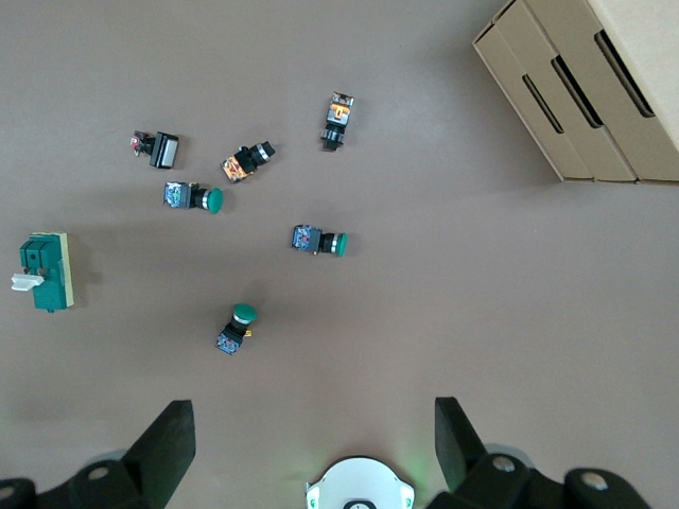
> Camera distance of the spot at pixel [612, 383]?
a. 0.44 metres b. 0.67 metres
b.
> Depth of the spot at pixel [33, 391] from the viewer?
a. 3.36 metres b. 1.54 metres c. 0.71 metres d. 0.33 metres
c.
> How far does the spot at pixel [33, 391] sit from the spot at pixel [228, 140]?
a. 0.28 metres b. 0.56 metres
b.
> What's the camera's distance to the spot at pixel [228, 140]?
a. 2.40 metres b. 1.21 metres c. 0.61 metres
c.
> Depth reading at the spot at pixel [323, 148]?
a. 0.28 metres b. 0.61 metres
b.
